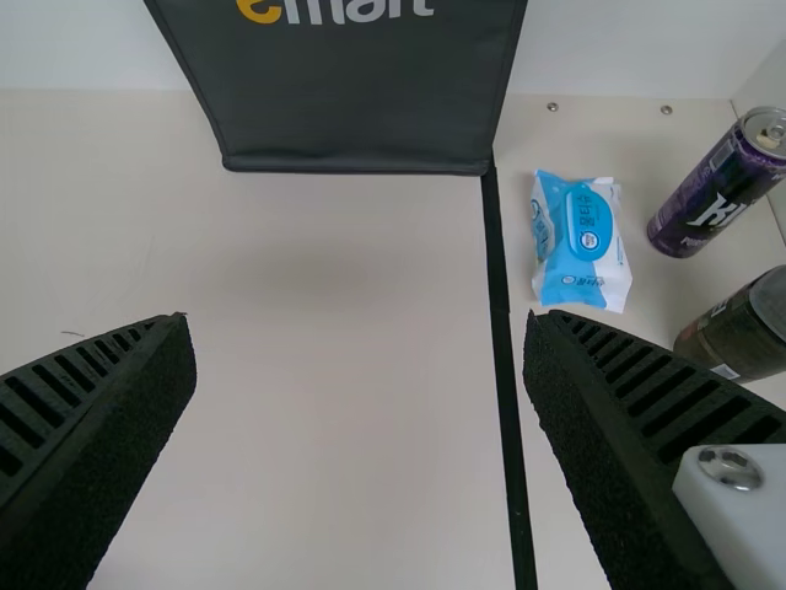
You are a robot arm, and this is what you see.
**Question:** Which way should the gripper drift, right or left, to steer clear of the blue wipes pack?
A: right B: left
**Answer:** B

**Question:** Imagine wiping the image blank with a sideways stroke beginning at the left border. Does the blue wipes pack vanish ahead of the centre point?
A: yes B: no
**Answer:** B

